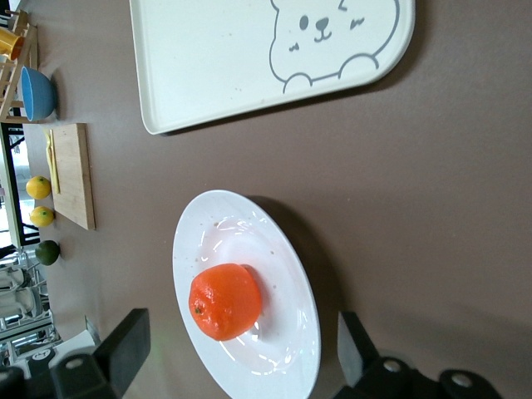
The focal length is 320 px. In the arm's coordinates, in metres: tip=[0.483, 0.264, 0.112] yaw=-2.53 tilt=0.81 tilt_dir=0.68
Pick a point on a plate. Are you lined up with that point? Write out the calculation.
Plate: at (249, 224)
Going straight down, the gripper lands at: (365, 260)
Error right in the image ≈ -0.118 m
Error up in the image ≈ 0.011 m
Image right, in the arm's axes = (cos(yaw), sin(yaw)) = (cos(-2.53), sin(-2.53)) = (-0.819, -0.574)
Image up, in the arm's axes = (-sin(yaw), cos(yaw)) = (0.574, -0.819)
Move = error right × image right + error up × image up = -0.118 × (-0.819, -0.574) + 0.011 × (0.574, -0.819) = (0.103, 0.059) m
Target = tip + move = (0.483, 0.264) + (0.103, 0.059) = (0.586, 0.323) m
Length of the move = √(0.103² + 0.059²) = 0.119 m
Lined up (within 0.02 m)? 0.119 ≥ 0.02, so no
